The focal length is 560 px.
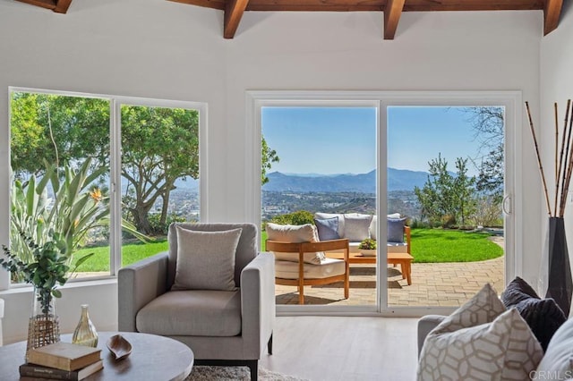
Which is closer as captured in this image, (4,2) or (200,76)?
(4,2)

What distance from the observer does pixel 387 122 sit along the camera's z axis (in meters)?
4.96

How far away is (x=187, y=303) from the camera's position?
10.4 feet

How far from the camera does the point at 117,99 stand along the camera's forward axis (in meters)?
4.50

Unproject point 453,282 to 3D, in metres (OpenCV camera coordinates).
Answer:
(1.47, 0.81, 4.93)

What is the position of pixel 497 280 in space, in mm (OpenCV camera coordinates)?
(1863, 795, 4938)

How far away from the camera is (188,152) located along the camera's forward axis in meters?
4.84

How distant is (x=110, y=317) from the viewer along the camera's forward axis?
4.36m

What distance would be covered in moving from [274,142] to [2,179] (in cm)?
221

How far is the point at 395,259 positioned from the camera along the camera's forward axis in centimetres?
496

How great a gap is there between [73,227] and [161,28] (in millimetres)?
1759

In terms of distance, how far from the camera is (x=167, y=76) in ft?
15.2

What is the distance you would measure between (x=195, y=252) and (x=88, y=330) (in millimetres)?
1329

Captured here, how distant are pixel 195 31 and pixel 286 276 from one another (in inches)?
88.6

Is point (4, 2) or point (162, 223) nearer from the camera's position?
point (4, 2)

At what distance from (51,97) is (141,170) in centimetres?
90

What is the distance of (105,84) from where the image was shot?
4375 mm

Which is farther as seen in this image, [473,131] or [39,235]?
[473,131]

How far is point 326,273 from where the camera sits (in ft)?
16.1

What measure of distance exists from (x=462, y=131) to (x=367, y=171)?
0.91 metres

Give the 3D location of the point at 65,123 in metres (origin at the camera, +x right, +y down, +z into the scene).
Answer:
(-1.71, -0.52, 4.32)
